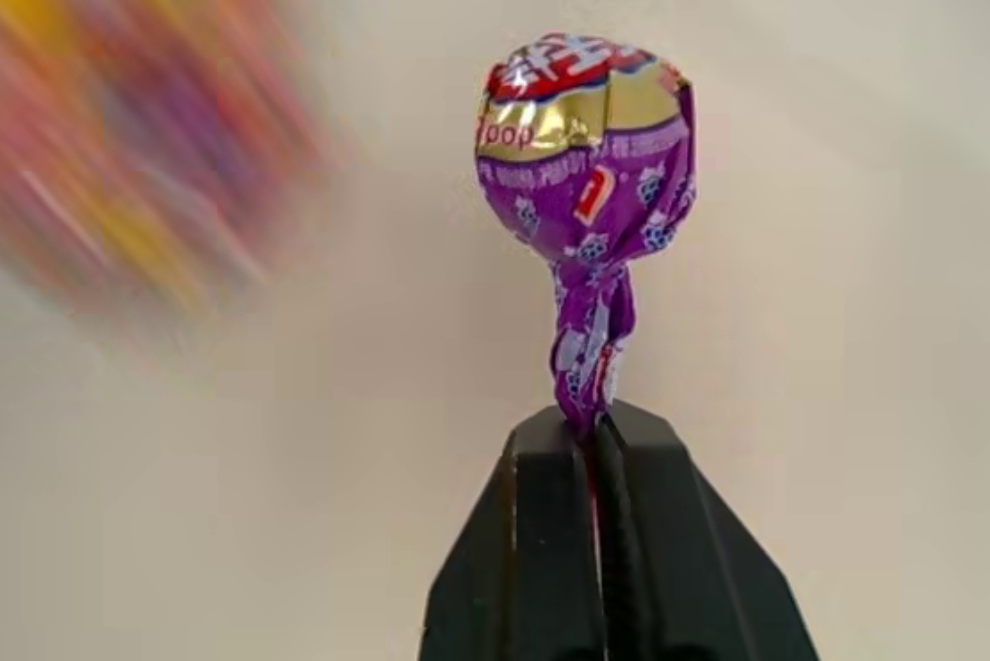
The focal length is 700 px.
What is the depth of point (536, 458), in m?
0.078
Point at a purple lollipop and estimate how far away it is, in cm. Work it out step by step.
Position in the image: (586, 129)
Edge pixels: (584, 36), (584, 433)
Span in pixels = 433 − 36 = 397 px
True span ≈ 5.0 cm
Depth = focal length × true span ÷ span in pixels = 700 × 5.0 ÷ 397 = 8.8 cm
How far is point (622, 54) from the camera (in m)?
0.085
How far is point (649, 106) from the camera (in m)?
0.083
